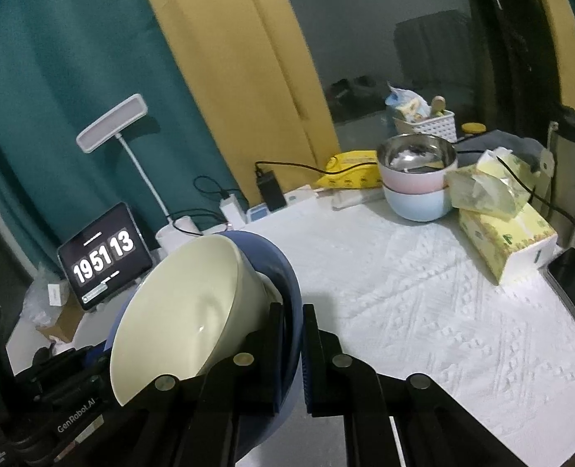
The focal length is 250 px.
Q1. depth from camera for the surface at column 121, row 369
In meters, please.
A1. about 0.118m

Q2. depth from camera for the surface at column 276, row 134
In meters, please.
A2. about 0.452m

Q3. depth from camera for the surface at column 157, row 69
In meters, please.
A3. about 0.378m

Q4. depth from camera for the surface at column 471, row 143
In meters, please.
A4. about 0.334m

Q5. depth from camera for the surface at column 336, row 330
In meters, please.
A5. about 0.263m

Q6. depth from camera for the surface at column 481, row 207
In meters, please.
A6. about 0.227m

